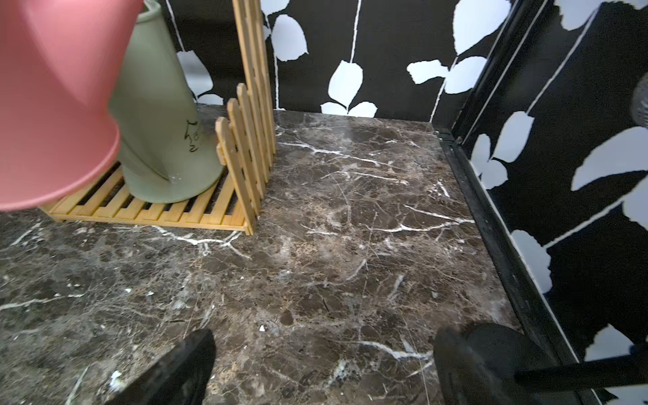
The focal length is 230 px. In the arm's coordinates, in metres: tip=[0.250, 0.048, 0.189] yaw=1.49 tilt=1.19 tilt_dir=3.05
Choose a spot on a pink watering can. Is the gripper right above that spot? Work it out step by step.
Pink watering can: pixel (64, 39)
Where the gripper would land: (314, 387)
Gap right in the picture ≈ -0.141 m
Gap up in the picture ≈ 0.115 m
Picture right, in the arm's axes = (cos(yaw), sin(yaw)) = (cos(1.49), sin(1.49)) = (0.081, 0.997)
Picture up, in the arm's axes = (-sin(yaw), cos(yaw)) = (-0.997, 0.081)
Move = gap right · picture right + gap up · picture up = -0.141 · (0.081, 0.997) + 0.115 · (-0.997, 0.081) = (-0.126, -0.131) m
Target = tip + move = (0.250, 0.048) + (-0.126, -0.131) = (0.124, -0.083) m
Distance to move = √((-0.126)² + (-0.131)²) = 0.182 m
Lined up (within 0.02 m)? 0.182 ≥ 0.02, so no
